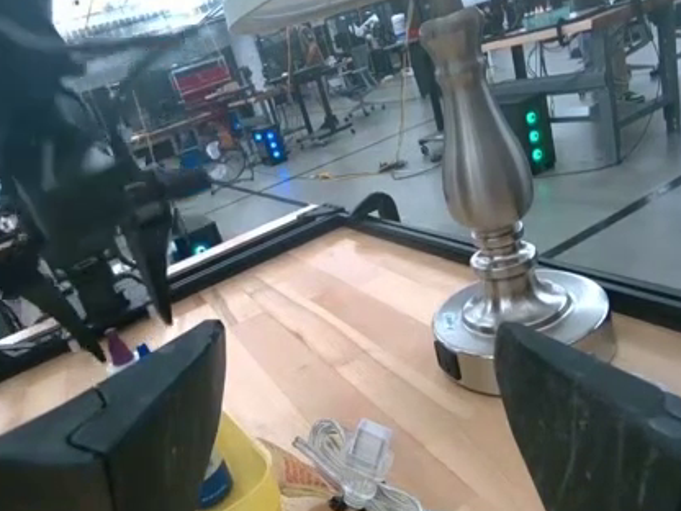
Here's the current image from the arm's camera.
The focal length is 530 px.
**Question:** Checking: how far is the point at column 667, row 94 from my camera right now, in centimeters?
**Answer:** ~336.3 centimeters

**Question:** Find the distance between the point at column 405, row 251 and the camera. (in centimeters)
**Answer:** ~67.7 centimeters

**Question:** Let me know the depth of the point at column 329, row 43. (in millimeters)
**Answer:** ~4526 millimeters

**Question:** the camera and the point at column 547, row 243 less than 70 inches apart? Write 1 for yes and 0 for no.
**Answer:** 0

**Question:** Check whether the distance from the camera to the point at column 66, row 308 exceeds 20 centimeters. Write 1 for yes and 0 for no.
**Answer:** 1

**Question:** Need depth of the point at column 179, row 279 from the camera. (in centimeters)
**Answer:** ~76.3 centimeters

